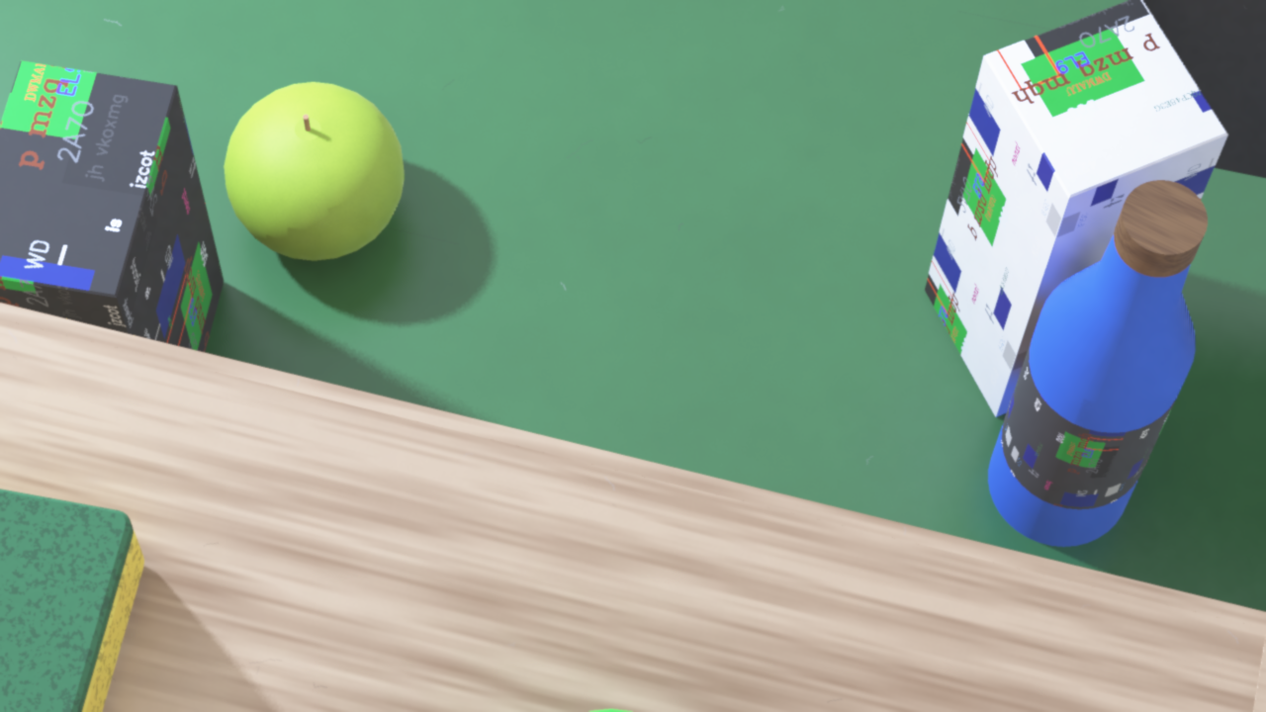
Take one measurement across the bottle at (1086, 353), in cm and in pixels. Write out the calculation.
Real size ≈ 5.8 cm
Edges: (1034, 333), (1179, 391)
Size in pixels = sqrt((1179 - 1034)^2 + (391 - 333)^2) = 156 px
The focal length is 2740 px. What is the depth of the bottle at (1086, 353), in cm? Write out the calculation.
Depth = focal length * real size / size in pixels = 2740 * 5.8 / 156 = 101.9 cm
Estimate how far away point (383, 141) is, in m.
1.166
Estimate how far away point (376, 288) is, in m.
1.200
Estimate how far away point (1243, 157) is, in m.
1.135
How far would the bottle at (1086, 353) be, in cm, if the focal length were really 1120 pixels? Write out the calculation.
Depth = focal length * real size / size in pixels = 1120 * 5.8 / 156 = 41.6 cm
